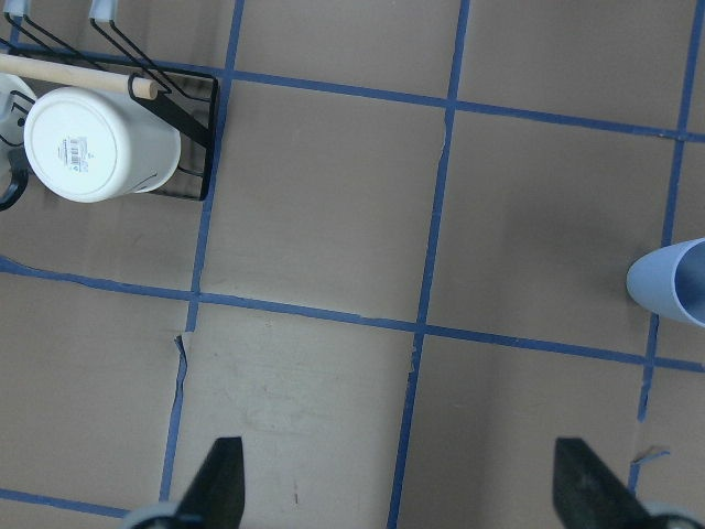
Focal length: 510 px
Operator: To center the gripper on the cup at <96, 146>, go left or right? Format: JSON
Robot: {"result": "left"}
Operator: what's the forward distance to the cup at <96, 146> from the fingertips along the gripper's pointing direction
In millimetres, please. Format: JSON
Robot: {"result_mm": 234}
